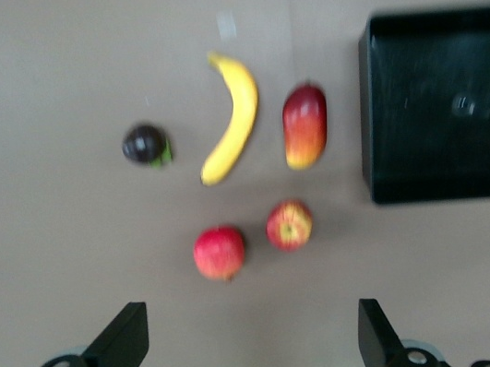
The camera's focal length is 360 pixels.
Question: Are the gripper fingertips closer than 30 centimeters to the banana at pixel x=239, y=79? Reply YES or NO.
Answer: NO

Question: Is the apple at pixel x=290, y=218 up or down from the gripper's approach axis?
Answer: down

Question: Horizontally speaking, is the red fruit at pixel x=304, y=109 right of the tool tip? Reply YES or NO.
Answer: YES

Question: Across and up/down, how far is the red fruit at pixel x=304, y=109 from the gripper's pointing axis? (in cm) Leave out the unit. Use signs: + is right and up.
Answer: 4.6, 12.0

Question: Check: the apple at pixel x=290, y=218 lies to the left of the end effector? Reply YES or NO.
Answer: NO

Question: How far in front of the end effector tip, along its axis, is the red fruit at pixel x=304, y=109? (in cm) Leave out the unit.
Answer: 32.8

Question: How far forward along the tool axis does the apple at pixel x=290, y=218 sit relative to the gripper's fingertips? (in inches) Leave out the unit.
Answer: 13.9

